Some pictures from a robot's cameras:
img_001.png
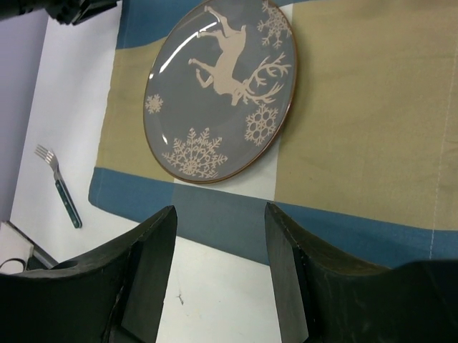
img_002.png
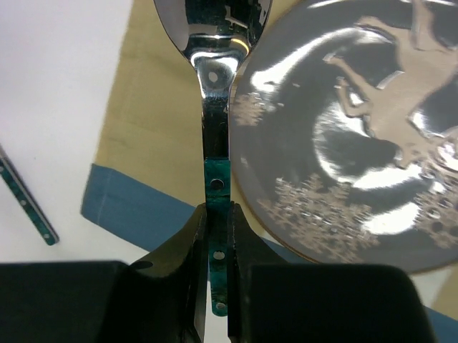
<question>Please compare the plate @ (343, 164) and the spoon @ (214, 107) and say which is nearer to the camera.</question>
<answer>The spoon</answer>
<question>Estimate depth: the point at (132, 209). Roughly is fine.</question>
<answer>11 inches</answer>
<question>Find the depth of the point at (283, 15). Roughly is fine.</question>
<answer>8 inches</answer>
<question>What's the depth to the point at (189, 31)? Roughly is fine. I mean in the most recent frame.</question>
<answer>4 inches</answer>
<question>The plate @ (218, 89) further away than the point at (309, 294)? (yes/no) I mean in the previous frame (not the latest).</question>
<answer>Yes</answer>
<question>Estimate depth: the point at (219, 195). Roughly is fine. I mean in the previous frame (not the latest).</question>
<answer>12 inches</answer>
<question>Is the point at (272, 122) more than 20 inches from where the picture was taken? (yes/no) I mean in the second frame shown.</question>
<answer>No</answer>
